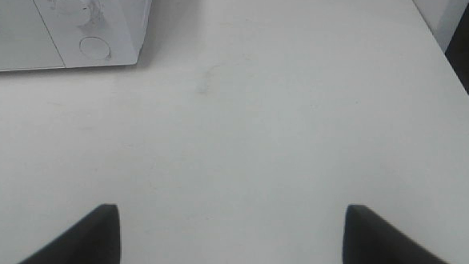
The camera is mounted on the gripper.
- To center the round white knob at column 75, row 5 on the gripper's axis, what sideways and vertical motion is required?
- Left: 161 mm / up: 41 mm.
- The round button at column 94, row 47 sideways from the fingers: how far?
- Left: 162 mm.
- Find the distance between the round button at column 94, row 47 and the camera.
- 495 mm.
